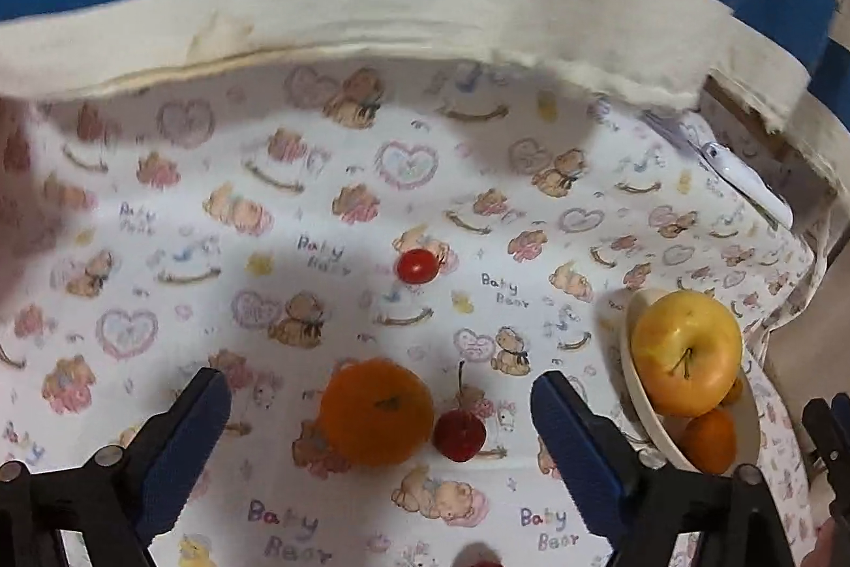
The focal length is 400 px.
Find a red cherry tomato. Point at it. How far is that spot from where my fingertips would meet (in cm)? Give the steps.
Where the fingertips would meet: pixel (376, 365), depth ≈ 13.1 cm
Red cherry tomato: pixel (417, 265), depth ≈ 25.1 cm
Forward = object depth - fingertip depth = 25.1 - 13.1 = 12.0 cm
Right of the fingertips ≈ 2.6 cm
Down from the fingertips ≈ -3.2 cm
Total distance = √(forward² + right² + down²) = √(12.0² + 2.6² + (-3.2)²) = 12.7 cm
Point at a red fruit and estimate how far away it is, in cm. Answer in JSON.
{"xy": [461, 434], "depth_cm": 17.4}
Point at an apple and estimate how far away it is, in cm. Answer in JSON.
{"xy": [685, 342], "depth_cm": 19.3}
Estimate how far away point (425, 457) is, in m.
0.18
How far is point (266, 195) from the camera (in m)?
0.25
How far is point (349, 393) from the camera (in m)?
0.16
